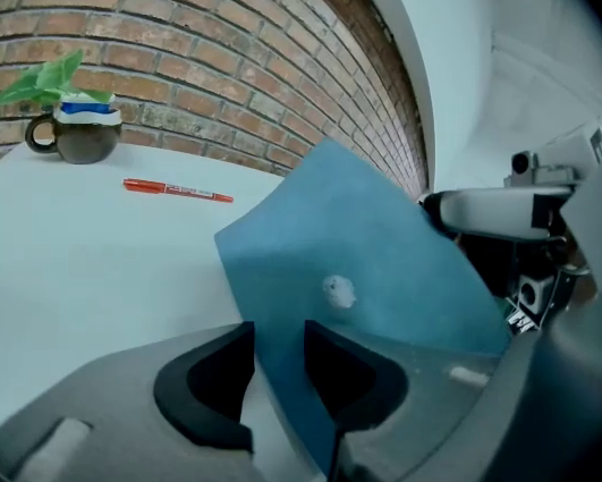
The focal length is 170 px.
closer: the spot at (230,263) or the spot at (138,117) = the spot at (230,263)
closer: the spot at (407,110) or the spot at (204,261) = the spot at (204,261)
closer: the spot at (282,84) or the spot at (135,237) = the spot at (135,237)
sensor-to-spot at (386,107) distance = 67.5 cm
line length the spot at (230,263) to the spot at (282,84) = 52.1 cm
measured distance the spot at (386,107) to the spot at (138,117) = 97.3 cm
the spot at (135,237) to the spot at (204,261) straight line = 6.5 cm
